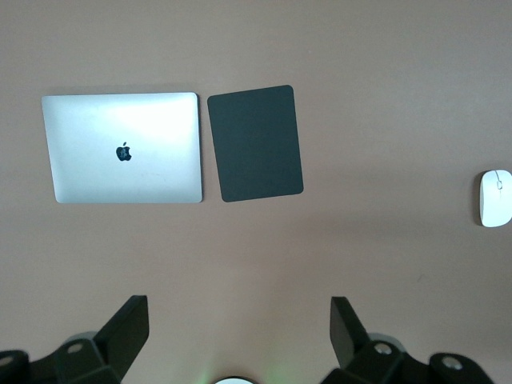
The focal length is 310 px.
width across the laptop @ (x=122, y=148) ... 21 centimetres.
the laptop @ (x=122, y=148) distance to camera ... 60 centimetres.
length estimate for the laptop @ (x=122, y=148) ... 30 centimetres.
